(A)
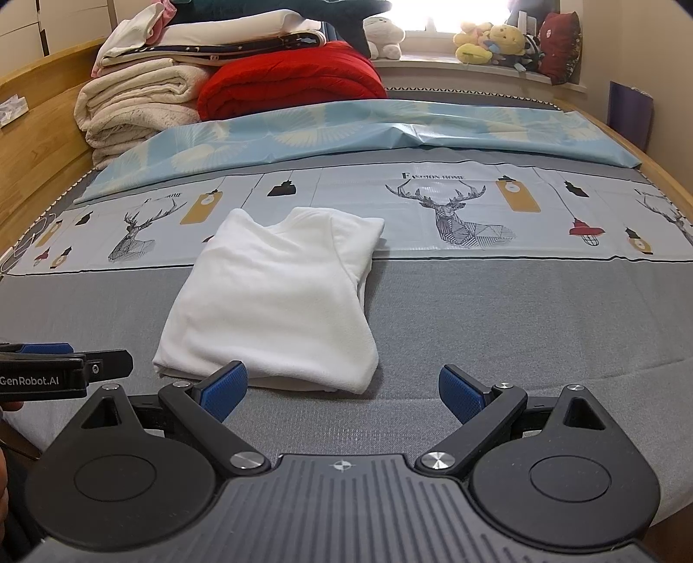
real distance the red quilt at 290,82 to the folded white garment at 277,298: 74 cm.
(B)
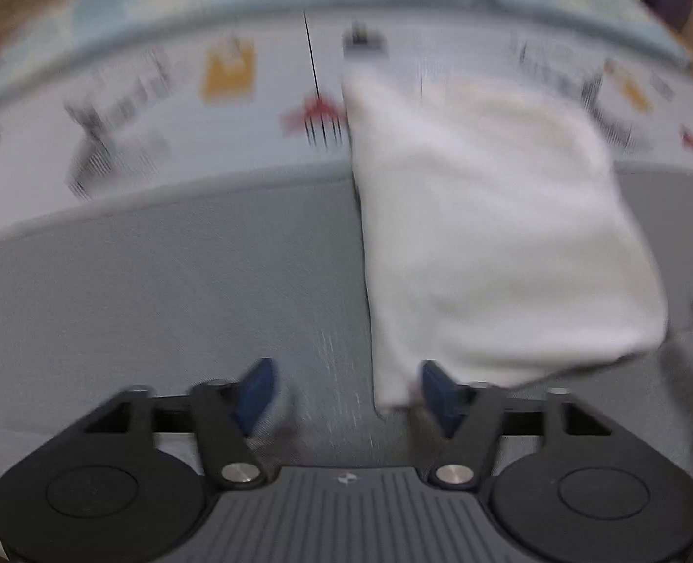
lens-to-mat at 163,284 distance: 24 cm.
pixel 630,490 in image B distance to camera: 4 cm.
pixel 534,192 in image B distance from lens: 22 cm.
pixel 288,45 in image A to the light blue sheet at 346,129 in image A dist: 39 cm.
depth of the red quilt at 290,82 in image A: 77 cm.
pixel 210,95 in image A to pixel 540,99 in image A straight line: 136 cm.
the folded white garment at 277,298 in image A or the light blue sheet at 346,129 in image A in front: The folded white garment.
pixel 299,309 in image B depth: 24 cm.
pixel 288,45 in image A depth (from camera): 78 cm.
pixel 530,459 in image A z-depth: 5 cm.
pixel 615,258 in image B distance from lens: 22 cm.
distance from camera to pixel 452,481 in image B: 6 cm.
